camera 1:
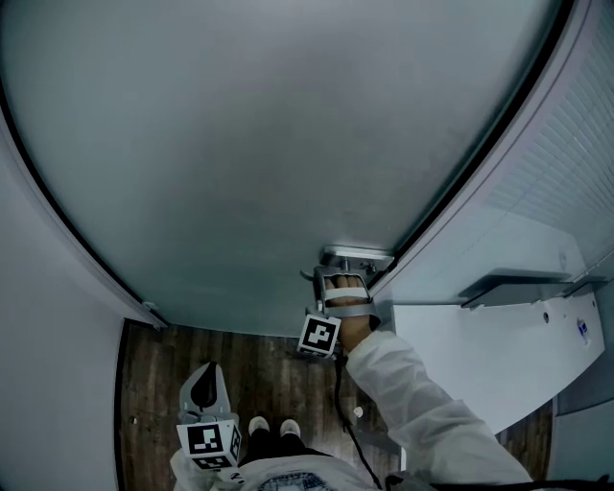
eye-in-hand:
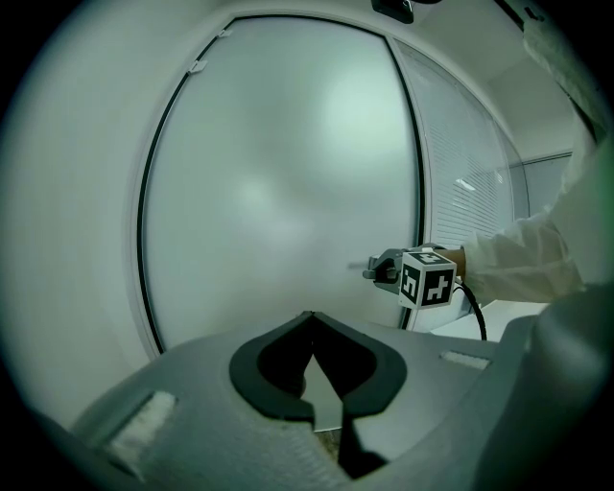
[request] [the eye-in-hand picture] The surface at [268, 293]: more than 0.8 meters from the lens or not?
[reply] No.
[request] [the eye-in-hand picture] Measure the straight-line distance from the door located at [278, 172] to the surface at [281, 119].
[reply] I get 0.167 meters.
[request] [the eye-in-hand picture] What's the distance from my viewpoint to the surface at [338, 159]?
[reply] Roughly 0.351 meters from the viewpoint.
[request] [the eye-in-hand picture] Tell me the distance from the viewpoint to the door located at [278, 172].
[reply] Around 0.336 meters.
